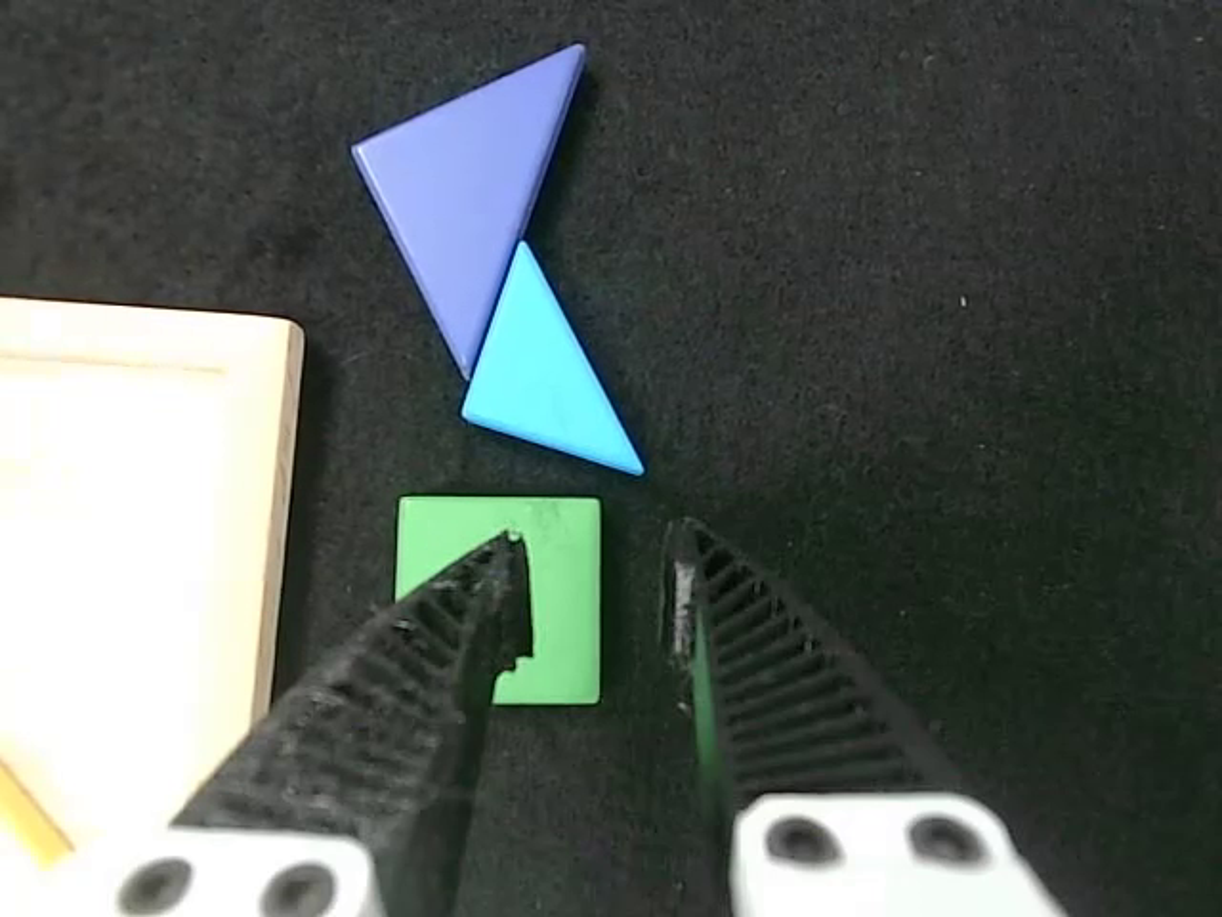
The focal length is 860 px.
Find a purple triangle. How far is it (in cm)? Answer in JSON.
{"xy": [468, 184], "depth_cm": 16.2}
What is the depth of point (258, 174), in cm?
17.0
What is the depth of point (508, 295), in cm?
16.1
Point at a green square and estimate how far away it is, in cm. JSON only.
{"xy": [564, 595], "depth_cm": 15.4}
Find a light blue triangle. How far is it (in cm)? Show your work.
Location: (543, 381)
Opposite edges: (466, 418), (585, 356)
Size in pixels = sqrt((585 - 466)^2 + (418 - 356)^2) = 134 px
Real size: about 2.5 cm
Distance = focal length * real size / size in pixels = 860 * 2.5 / 134 = 16.0 cm
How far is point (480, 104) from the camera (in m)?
0.164
